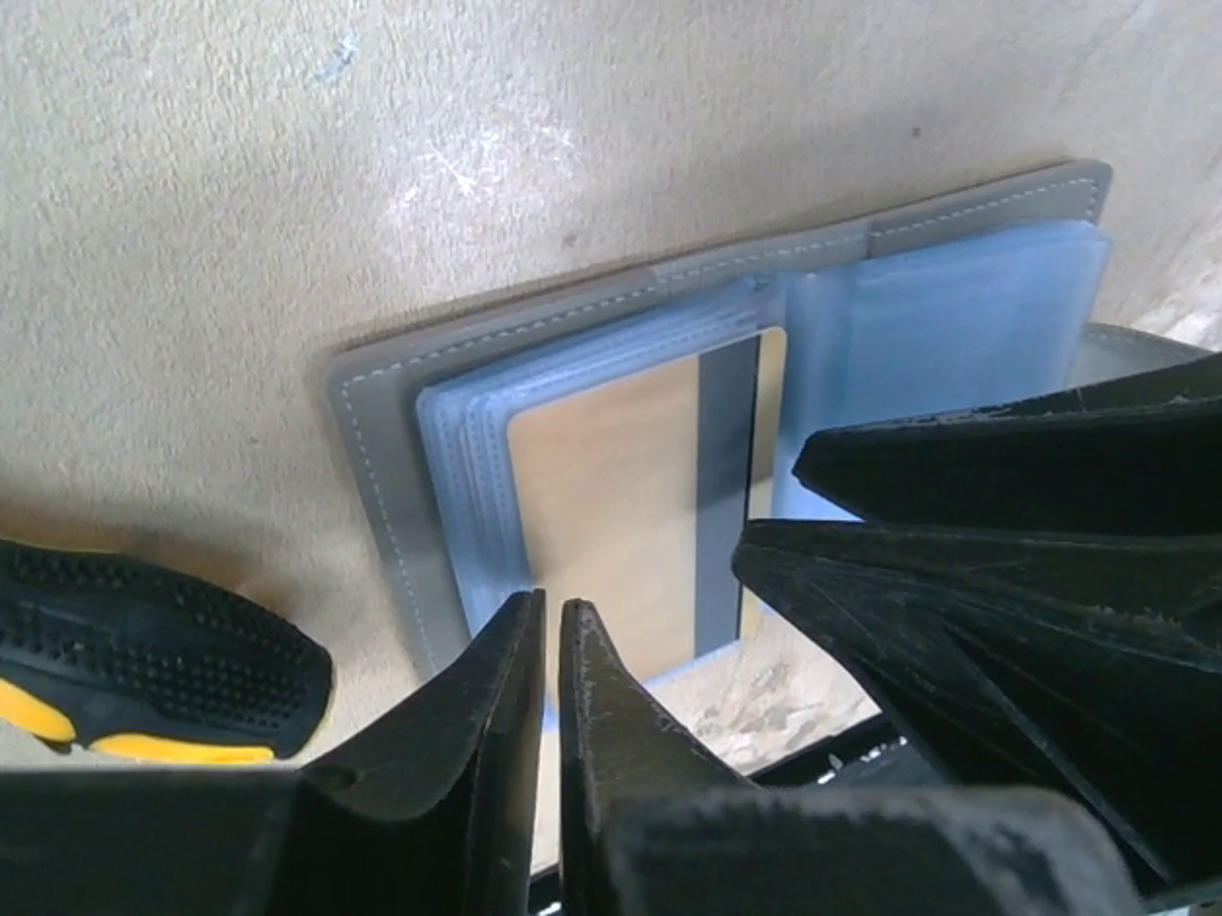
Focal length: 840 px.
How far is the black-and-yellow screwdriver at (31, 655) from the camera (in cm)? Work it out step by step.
Physical size ≈ 2.5 cm
Endpoints: (18, 725), (52, 551)
Size in the image = sqrt((52 - 18)^2 + (725 - 551)^2) = 177 px
Depth = focal length * physical size / size in the image = 840 * 2.5 / 177 = 11.9 cm
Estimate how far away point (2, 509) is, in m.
0.126
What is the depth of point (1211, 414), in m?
0.118
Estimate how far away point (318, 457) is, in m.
0.142
